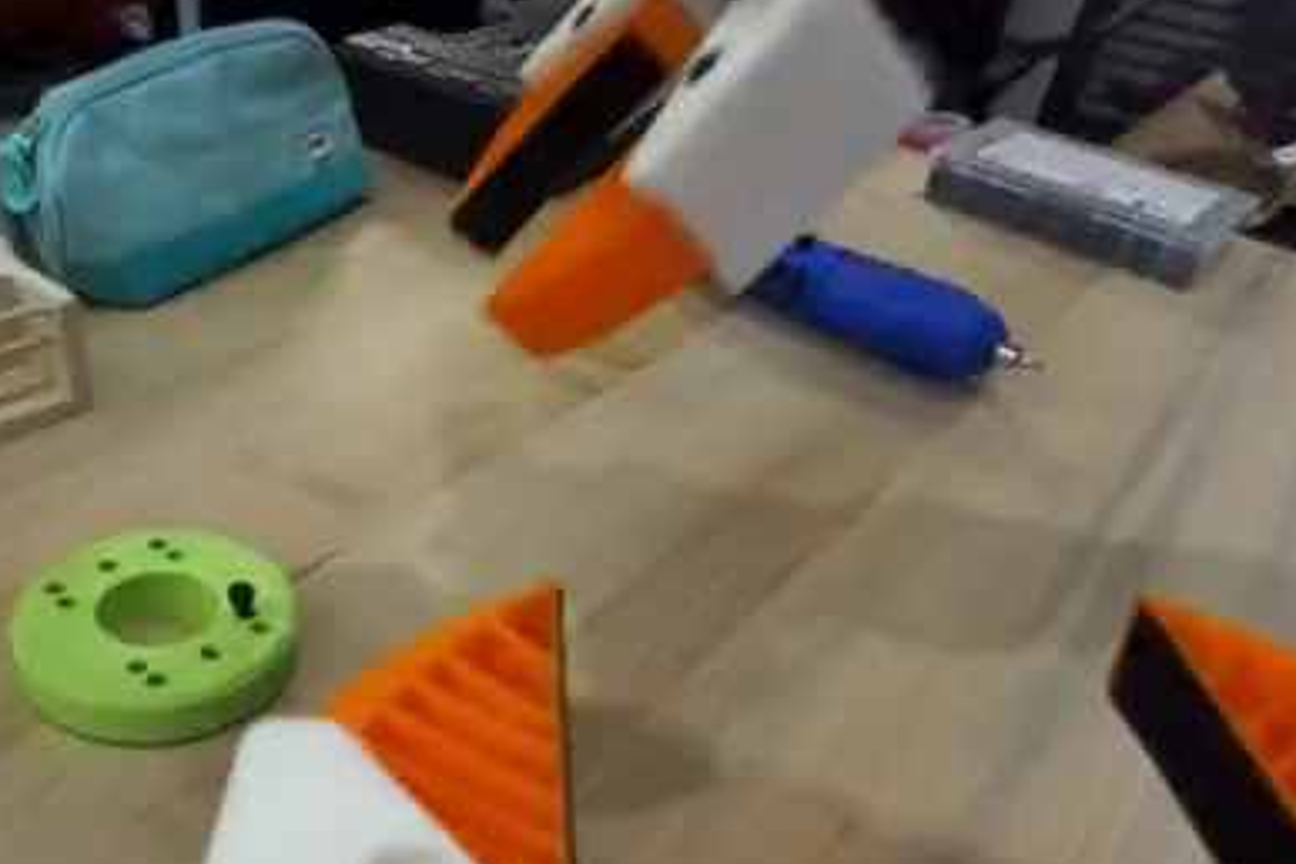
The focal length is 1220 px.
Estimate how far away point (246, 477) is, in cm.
49.1
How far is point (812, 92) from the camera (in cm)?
26.5
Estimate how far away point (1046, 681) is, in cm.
44.9
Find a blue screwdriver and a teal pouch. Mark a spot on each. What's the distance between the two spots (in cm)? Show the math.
Blue screwdriver: at (879, 306), depth: about 61.9 cm
Teal pouch: at (185, 155), depth: about 60.0 cm
Offset across the image: about 35.3 cm
Depth offset = 61.9 - 60.0 = 1.9 cm
Straight-line distance = sqrt(offset across the image^2 + depth offset^2) = sqrt(35.3^2 + 1.9^2) = 35.4 cm
